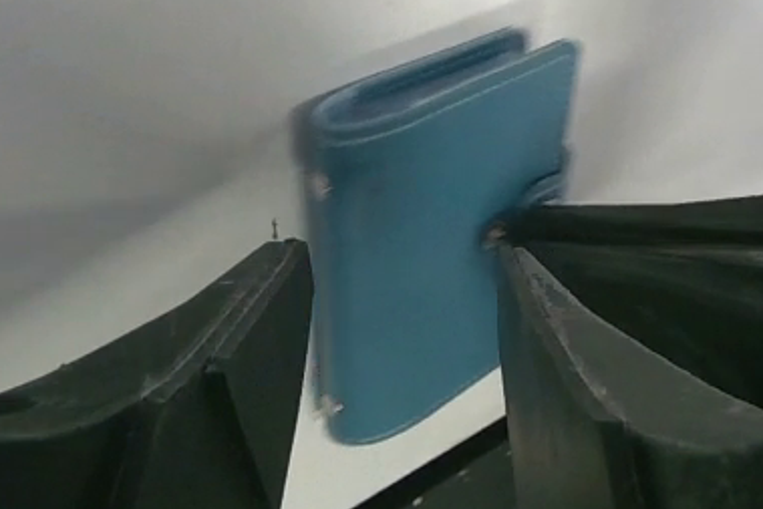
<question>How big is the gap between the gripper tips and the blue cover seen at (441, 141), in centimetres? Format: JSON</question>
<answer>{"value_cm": 4}</answer>
